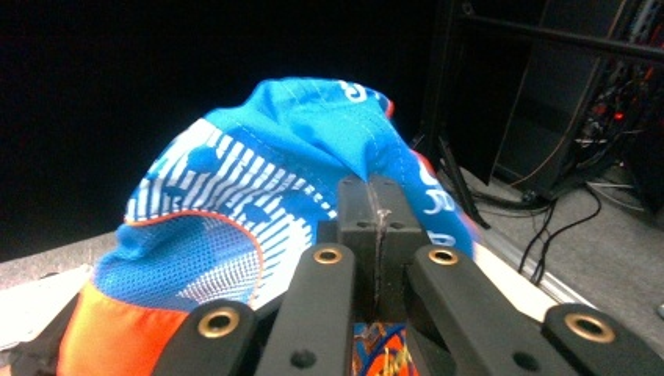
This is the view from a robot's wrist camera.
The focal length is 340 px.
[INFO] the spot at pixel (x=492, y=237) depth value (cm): 139
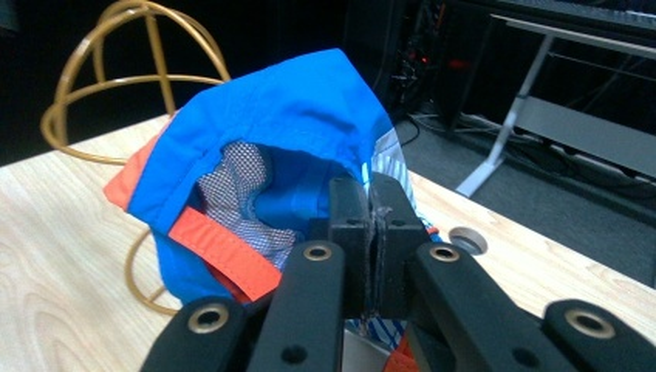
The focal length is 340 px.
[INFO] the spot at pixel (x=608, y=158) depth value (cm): 143
